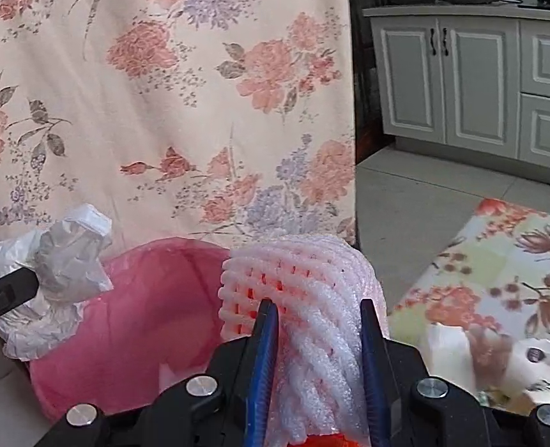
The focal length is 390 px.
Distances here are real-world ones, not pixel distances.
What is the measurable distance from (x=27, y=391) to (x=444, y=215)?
1.51 m

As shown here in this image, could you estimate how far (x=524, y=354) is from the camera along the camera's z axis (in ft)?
0.77

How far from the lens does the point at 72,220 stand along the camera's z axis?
0.585ft

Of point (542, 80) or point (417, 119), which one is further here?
point (417, 119)

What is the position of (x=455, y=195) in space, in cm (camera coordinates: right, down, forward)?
(78.7, -12.1, 159.9)

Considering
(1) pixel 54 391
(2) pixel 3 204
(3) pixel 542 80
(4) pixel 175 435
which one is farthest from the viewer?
(3) pixel 542 80

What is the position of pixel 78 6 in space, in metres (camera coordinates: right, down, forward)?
(-0.238, -0.250, 0.369)

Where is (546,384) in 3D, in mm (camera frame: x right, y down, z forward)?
(188, 116, 212)

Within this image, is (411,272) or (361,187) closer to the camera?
(411,272)

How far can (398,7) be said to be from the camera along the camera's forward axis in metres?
1.59

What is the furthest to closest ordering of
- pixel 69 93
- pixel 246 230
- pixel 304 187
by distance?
pixel 304 187 → pixel 246 230 → pixel 69 93

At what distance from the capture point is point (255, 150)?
59.3 cm

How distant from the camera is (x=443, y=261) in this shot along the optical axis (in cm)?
41.0

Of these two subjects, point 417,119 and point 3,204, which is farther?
point 417,119

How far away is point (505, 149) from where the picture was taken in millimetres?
1558

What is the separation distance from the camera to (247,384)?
8.1 cm

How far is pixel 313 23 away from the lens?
588 millimetres

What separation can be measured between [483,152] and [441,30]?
2.014 feet

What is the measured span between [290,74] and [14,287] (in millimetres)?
516

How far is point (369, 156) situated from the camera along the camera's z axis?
2.11 meters

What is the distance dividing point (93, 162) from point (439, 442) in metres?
0.48

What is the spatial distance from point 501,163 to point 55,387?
187.7 centimetres

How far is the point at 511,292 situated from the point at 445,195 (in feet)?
4.54
